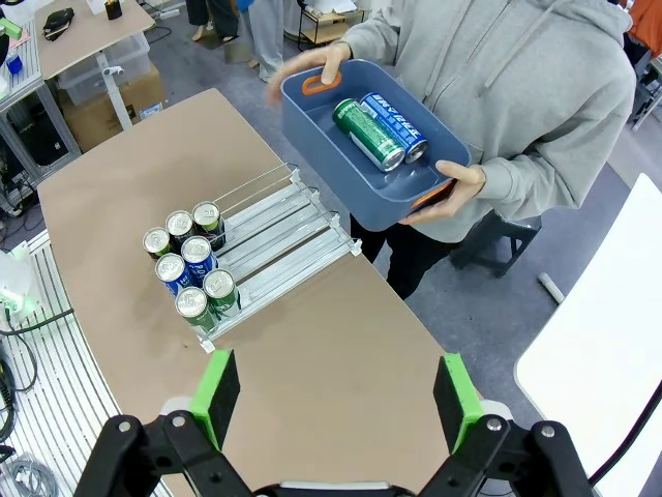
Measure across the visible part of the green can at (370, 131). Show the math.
Actual size: about 5.1 cm
Endpoints: (357, 145), (379, 124)
Size in the image = sqrt((379 - 357)^2 + (145 - 124)^2) = 30 px
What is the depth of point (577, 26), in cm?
36.7
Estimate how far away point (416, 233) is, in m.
0.914
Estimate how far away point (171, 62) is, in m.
2.296
